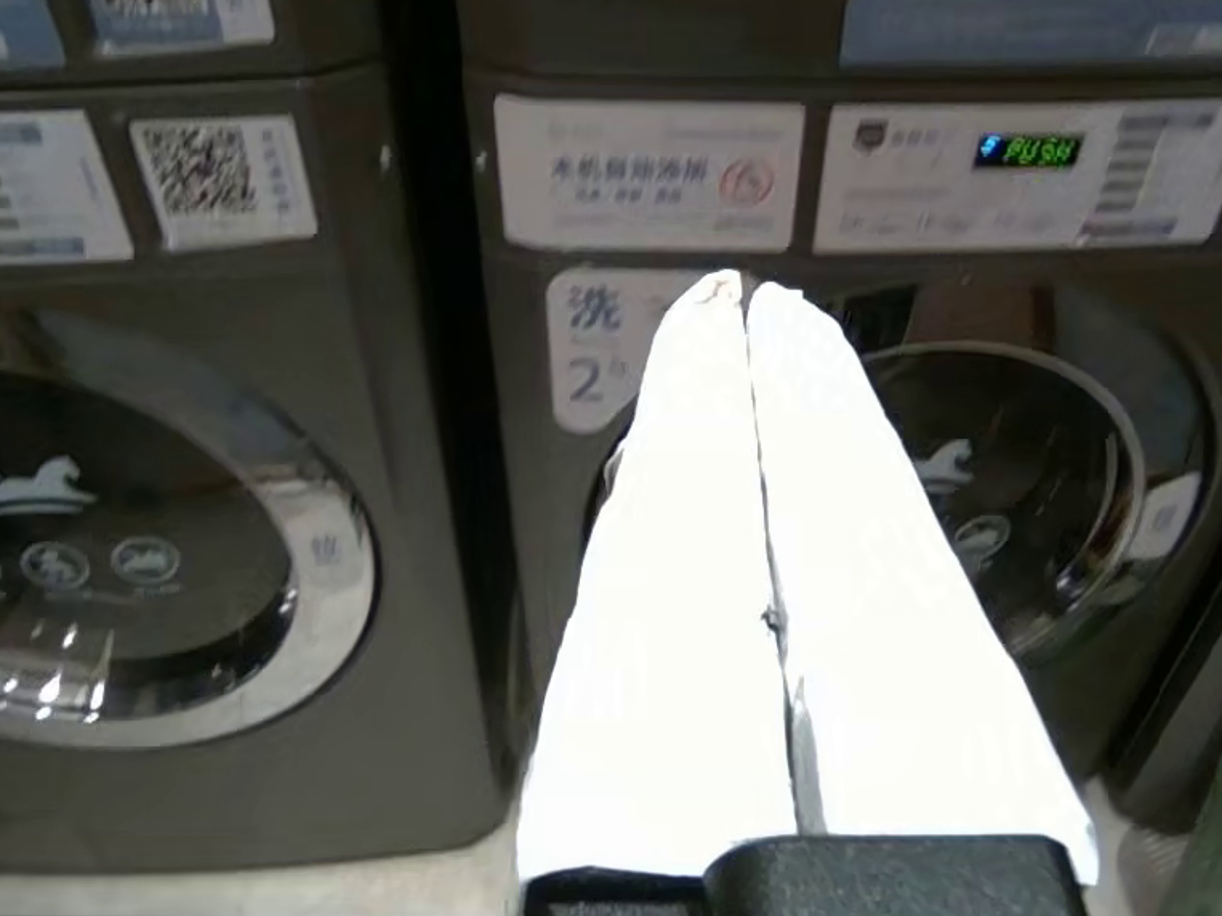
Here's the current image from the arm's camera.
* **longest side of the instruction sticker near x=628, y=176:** 20 centimeters.
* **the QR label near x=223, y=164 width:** 10 centimeters.
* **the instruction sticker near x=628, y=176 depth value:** 69 centimeters.
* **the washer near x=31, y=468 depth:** 85 centimeters.
